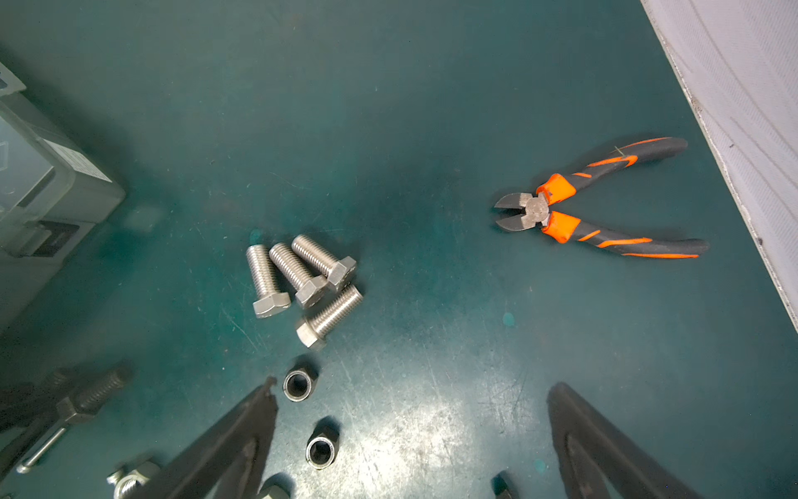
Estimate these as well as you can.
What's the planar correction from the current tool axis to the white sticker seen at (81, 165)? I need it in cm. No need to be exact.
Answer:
It's 24 cm to the left and 4 cm up.
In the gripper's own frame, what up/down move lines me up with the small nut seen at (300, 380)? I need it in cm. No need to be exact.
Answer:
The TCP, moving up or down in the end effector's frame to center on the small nut seen at (300, 380), needs to go 10 cm down.
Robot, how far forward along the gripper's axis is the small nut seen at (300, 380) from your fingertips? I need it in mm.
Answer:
Something like 88 mm.
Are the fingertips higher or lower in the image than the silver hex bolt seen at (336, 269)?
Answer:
In the image, the fingertips appear lower than the silver hex bolt seen at (336, 269).
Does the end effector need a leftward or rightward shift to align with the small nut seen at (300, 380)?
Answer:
My answer: left.
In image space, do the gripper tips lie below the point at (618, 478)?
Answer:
No.
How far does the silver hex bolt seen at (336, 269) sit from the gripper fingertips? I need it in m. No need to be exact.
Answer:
0.13 m.
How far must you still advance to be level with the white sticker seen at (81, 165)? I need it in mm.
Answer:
The white sticker seen at (81, 165): 148 mm.
